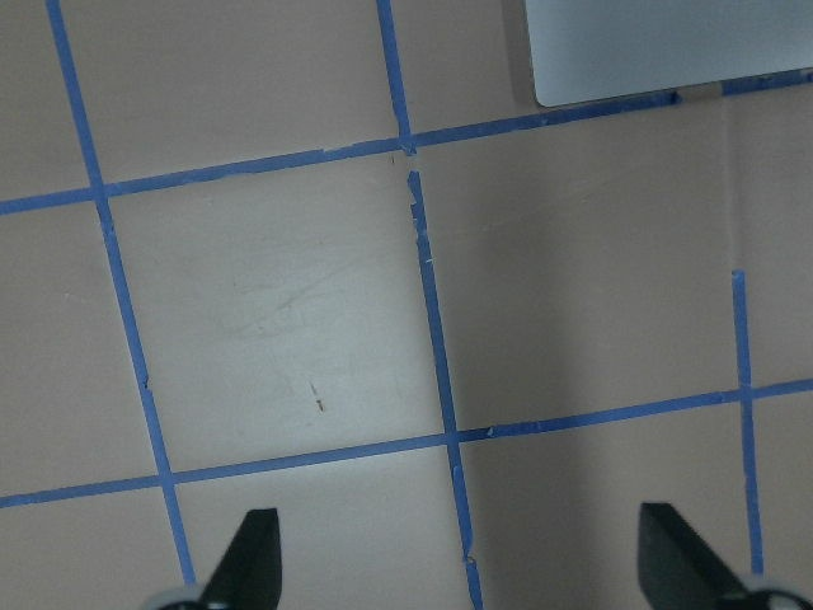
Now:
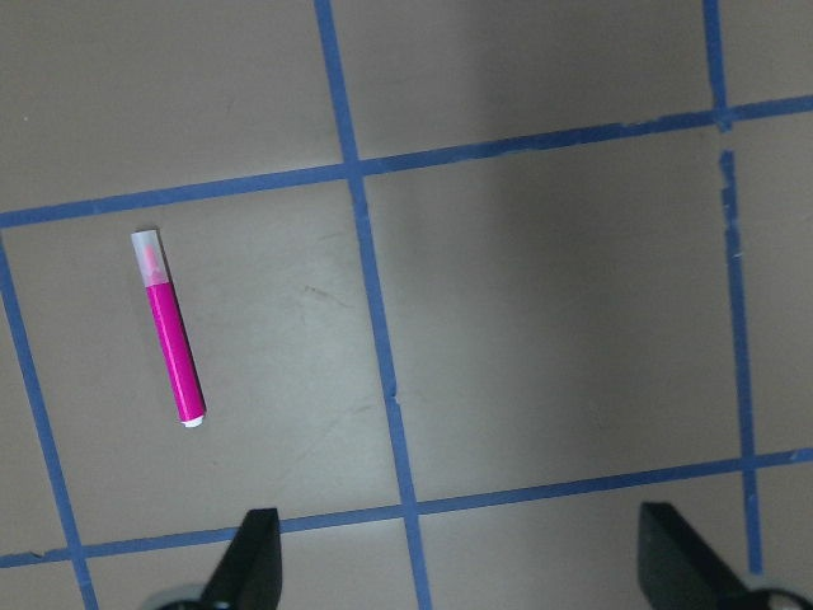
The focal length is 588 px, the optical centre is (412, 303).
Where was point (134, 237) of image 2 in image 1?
out of view
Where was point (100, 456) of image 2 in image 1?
out of view
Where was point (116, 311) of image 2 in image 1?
out of view
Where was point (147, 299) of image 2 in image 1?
out of view
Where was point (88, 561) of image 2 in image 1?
out of view
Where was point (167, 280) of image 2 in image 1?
out of view
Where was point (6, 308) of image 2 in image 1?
out of view
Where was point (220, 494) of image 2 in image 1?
out of view
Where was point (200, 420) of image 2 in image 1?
out of view
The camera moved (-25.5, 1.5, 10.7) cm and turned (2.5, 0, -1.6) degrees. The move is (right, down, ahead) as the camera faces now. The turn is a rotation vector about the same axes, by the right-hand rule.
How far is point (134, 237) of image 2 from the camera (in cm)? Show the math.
Match in image 1: out of view, so can't triangulate
Depth ≈ 36.7 cm
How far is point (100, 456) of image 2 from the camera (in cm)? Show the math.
Match in image 1: out of view, so can't triangulate
Depth ≈ 39.2 cm
